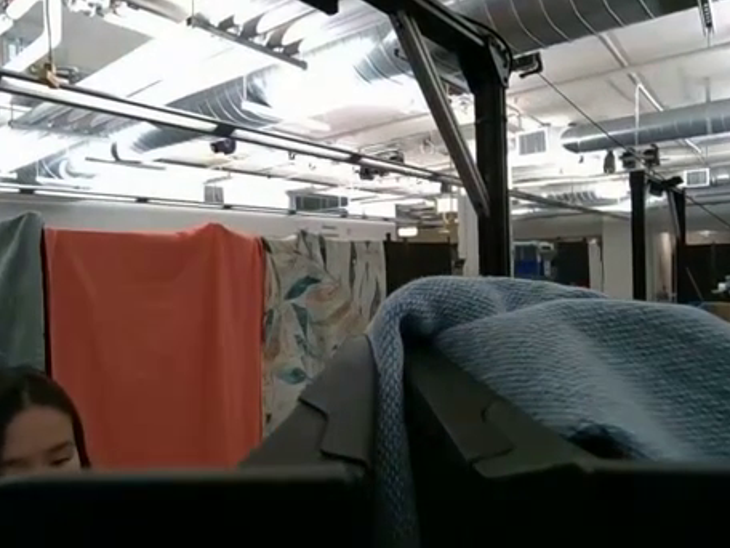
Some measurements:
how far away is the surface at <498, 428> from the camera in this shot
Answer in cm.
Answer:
6.6 centimetres
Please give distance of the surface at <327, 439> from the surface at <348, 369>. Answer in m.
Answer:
0.022 metres
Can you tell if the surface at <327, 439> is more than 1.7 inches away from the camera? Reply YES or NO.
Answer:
YES
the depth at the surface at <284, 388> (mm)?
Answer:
2083 millimetres
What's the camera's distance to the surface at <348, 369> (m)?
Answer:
0.084 metres
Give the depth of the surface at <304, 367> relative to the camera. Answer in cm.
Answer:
218.5 centimetres
